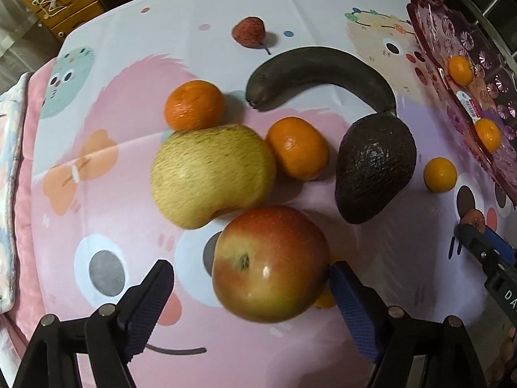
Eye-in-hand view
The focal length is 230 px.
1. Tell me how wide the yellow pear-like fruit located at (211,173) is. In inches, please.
approximately 1.8 in
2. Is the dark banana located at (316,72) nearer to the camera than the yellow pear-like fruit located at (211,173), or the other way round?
the yellow pear-like fruit
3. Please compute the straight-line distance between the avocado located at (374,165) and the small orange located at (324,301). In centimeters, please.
approximately 9.0 cm
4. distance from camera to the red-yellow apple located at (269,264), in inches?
approximately 4.0 in
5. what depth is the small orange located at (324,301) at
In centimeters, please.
approximately 13.3 cm
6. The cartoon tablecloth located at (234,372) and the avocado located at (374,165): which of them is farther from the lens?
the cartoon tablecloth
